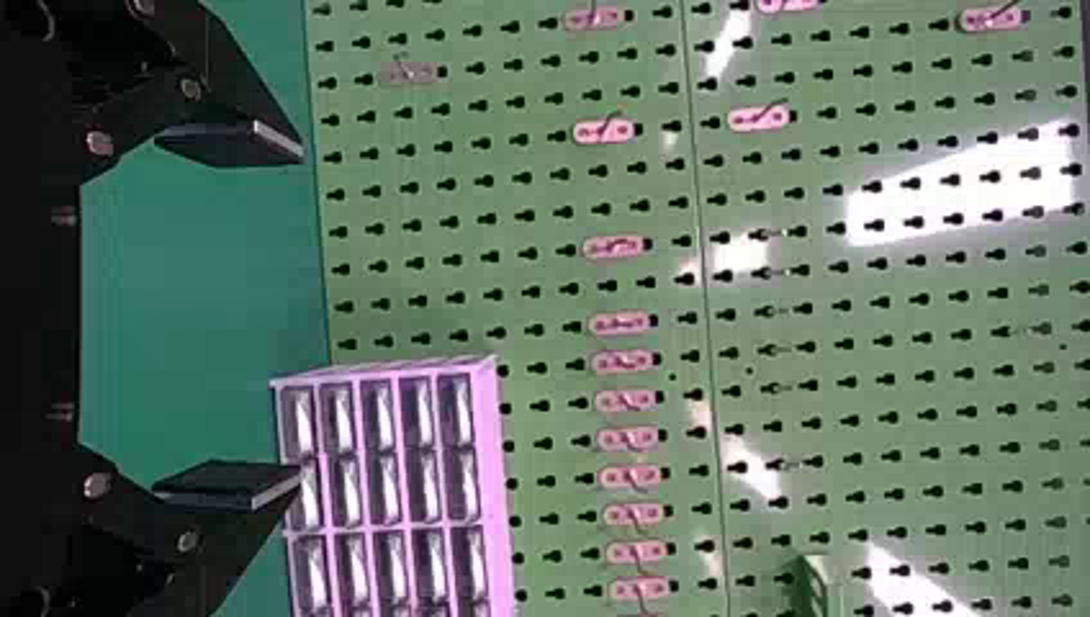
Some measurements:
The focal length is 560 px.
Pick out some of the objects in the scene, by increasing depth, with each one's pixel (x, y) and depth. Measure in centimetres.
- pink pegboard hook: [777, 114]; 70.7 cm
- green metal pegboard: [811, 289]; 71.1 cm
- pink pegboard hook: [613, 129]; 71.5 cm
- pink pegboard hook: [628, 322]; 72.0 cm
- pink pegboard hook: [636, 438]; 72.0 cm
- pink pegboard hook: [600, 248]; 72.0 cm
- pink pegboard hook: [613, 361]; 72.1 cm
- pink pegboard hook: [641, 590]; 72.1 cm
- pink pegboard hook: [643, 551]; 72.1 cm
- pink pegboard hook: [638, 515]; 72.1 cm
- pink pegboard hook: [607, 402]; 72.1 cm
- pink pegboard hook: [615, 476]; 72.2 cm

